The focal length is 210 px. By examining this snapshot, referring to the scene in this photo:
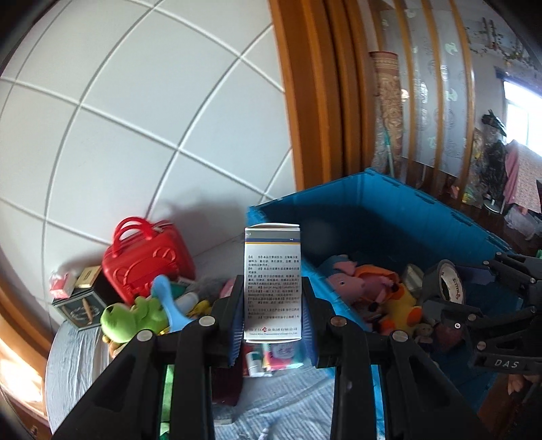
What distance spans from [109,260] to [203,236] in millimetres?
394

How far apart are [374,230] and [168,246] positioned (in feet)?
2.035

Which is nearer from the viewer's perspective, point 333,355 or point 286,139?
point 333,355

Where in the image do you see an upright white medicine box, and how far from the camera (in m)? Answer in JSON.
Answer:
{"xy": [273, 281], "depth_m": 0.107}

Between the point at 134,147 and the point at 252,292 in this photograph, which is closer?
the point at 252,292

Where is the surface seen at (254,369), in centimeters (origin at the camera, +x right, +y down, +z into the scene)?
(-3.5, 32.2, 38.7)

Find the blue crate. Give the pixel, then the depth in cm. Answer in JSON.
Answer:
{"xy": [399, 216], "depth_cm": 47.7}

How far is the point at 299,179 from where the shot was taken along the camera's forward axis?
916mm

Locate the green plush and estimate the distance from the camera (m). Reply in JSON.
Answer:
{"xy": [131, 314], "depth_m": 0.394}

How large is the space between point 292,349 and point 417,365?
1.448ft

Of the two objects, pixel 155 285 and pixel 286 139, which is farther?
pixel 286 139

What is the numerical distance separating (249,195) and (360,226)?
0.455 metres

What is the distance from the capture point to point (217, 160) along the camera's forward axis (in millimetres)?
719

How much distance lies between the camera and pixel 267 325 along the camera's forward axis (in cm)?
10.1

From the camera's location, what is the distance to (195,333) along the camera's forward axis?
6.8 centimetres

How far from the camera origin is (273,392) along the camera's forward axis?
369mm

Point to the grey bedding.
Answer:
(78, 351)

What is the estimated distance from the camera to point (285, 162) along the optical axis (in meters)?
0.879

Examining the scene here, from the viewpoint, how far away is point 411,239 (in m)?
0.457

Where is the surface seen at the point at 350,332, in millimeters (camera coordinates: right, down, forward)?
(31, 41, 69)

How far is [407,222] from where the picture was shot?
0.459 m

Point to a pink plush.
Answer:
(352, 281)

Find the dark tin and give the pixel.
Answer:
(80, 310)
